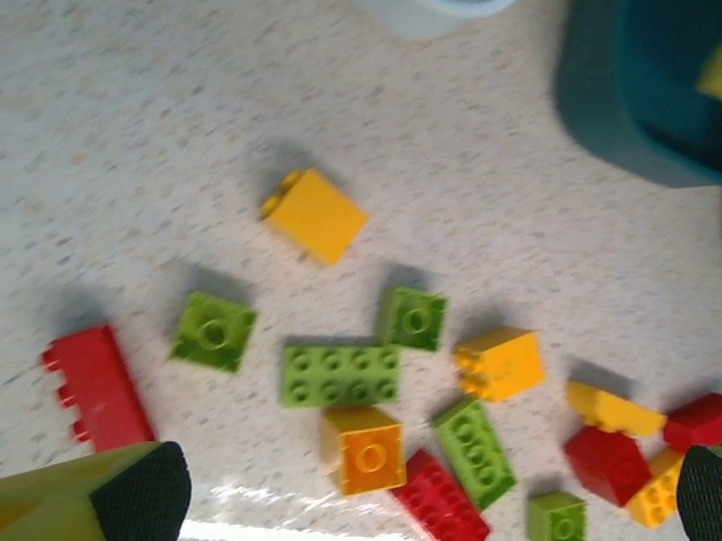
After a horizontal flip of the picture, which one should I tell a viewer is the rightmost, the yellow brick at column 606, row 411 or the yellow lego at column 309, row 209? Answer: the yellow lego
Reading this photo right to left, which comes first, the yellow lego at column 309, row 209 or the yellow brick at column 606, row 411? Answer: the yellow brick
